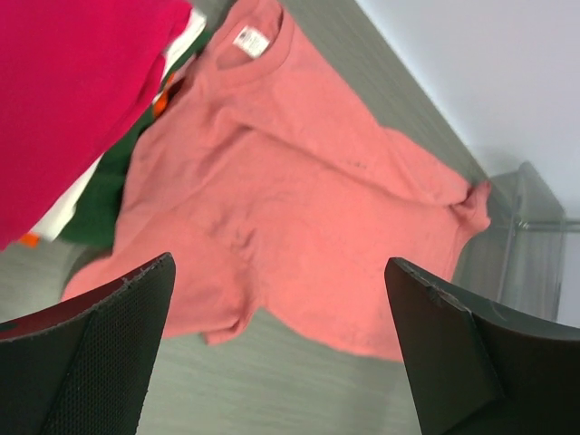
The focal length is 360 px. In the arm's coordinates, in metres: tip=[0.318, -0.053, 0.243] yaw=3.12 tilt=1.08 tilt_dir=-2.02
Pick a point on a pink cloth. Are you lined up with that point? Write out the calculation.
Pink cloth: pixel (281, 198)
Spot straight below the gripper: (134, 249)
Offset right in the image: about 0.169 m
Offset up in the image: about 0.059 m
Image right, in the arm's axes = (cos(yaw), sin(yaw)) = (cos(3.12), sin(3.12)) = (-1.000, 0.022)
Image up, in the arm's axes = (-sin(yaw), cos(yaw)) = (-0.022, -1.000)
Move = offset right * image right + offset up * image up = 0.169 * (-1.000, 0.022) + 0.059 * (-0.022, -1.000) = (-0.170, -0.055) m
New position = tip + move = (0.318, -0.053) + (-0.170, -0.055) = (0.148, -0.108) m
Distance to move = sqrt((-0.170)^2 + (-0.055)^2) = 0.179 m
Lined up (within 0.02 m)? 0.179 >= 0.02, so no
